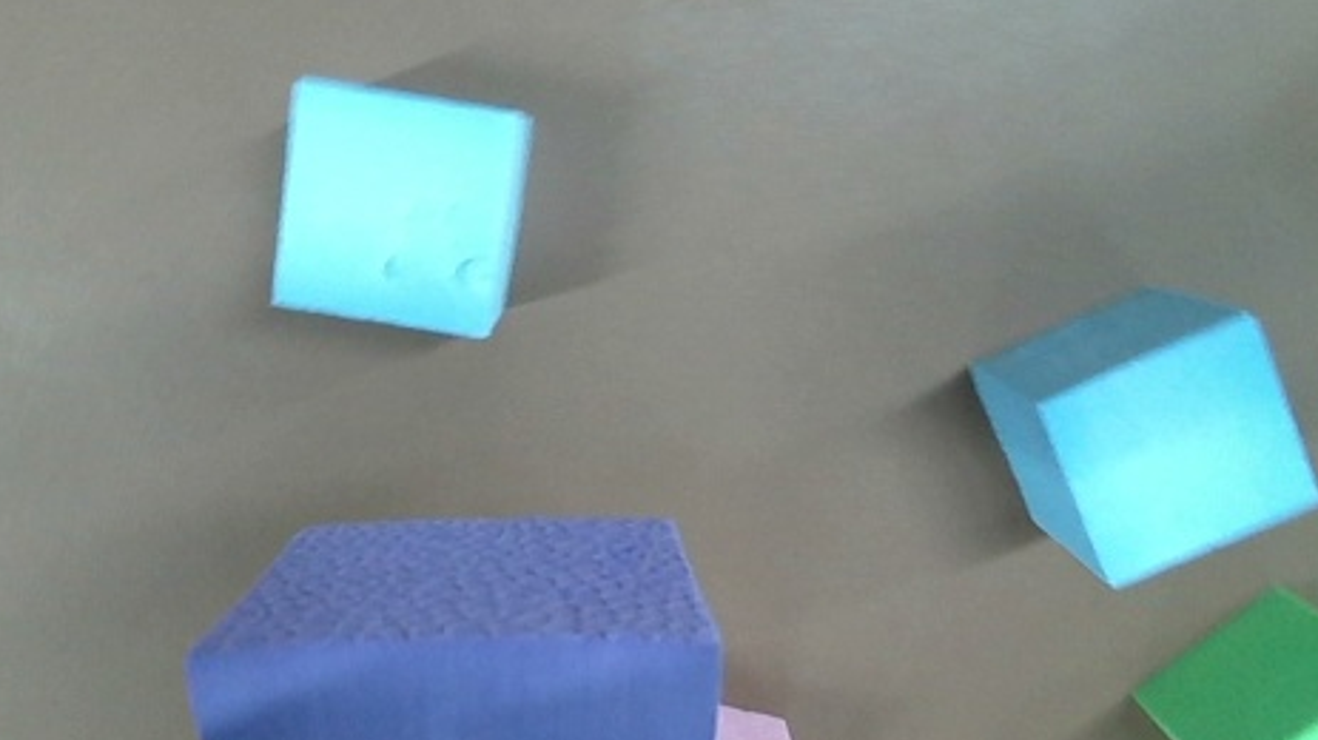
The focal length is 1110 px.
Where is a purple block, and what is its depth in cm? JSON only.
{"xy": [454, 715], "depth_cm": 12.0}
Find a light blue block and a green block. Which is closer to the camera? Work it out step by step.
Light blue block: pixel (405, 183), depth ≈ 29.0 cm
Green block: pixel (1296, 715), depth ≈ 32.5 cm
Comparison: 29.0 < 32.5
Answer: light blue block
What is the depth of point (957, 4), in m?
0.330
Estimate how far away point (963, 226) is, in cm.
34.5
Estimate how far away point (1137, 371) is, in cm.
29.6
